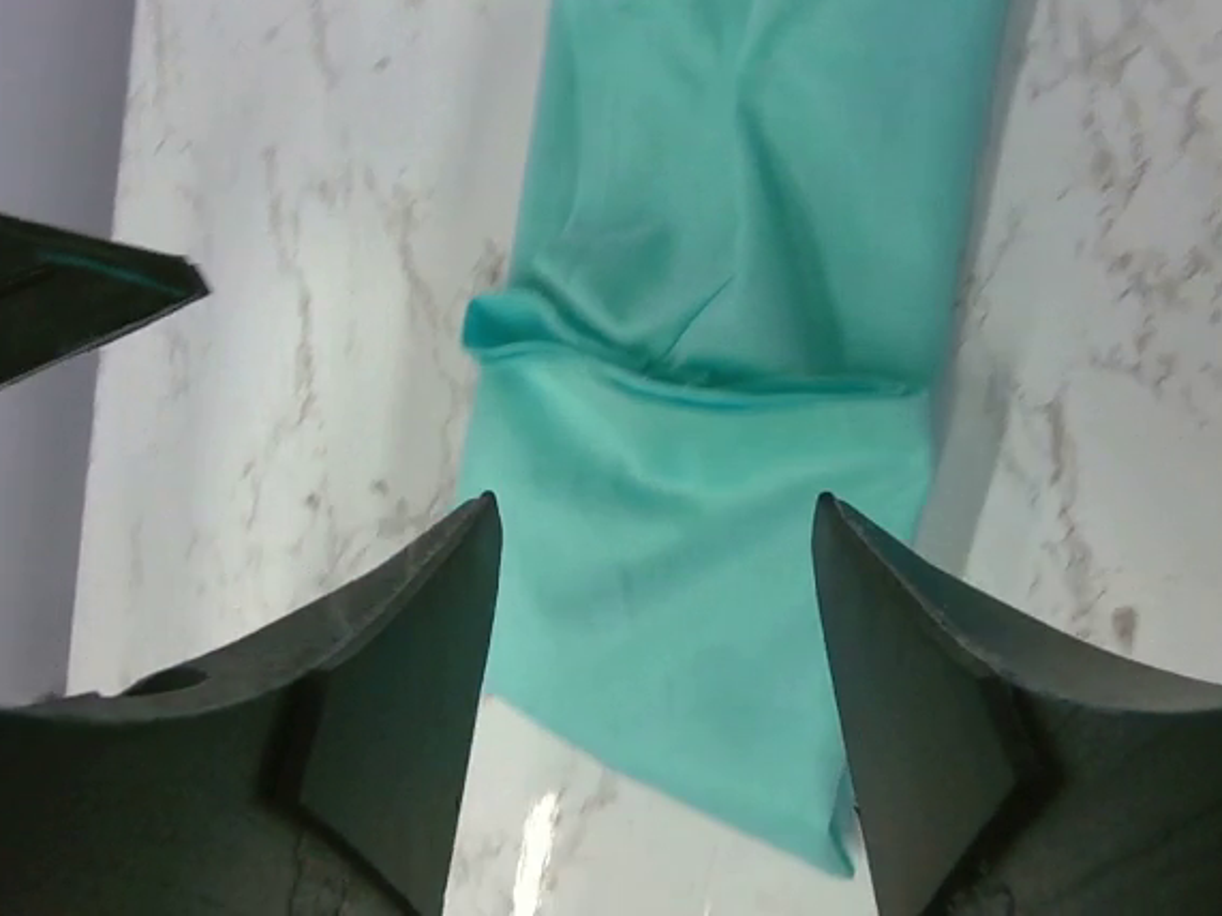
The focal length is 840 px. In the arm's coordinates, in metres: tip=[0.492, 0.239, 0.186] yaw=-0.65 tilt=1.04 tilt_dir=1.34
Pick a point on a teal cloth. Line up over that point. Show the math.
Teal cloth: pixel (709, 347)
Where the gripper would land: (918, 481)
Gap right in the picture ≈ -0.071 m
Gap up in the picture ≈ 0.048 m
Picture right, in the arm's axes = (cos(yaw), sin(yaw)) = (cos(-0.65), sin(-0.65)) = (0.796, -0.605)
Picture up, in the arm's axes = (-sin(yaw), cos(yaw)) = (0.605, 0.796)
Move = gap right × picture right + gap up × picture up = -0.071 × (0.796, -0.605) + 0.048 × (0.605, 0.796) = (-0.027, 0.081) m
Target = tip + move = (0.492, 0.239) + (-0.027, 0.081) = (0.465, 0.320) m
Length of the move = √((-0.027)² + 0.081²) = 0.085 m
Lined up before the move (within 0.02 m)? 0.085 ≥ 0.02, so no
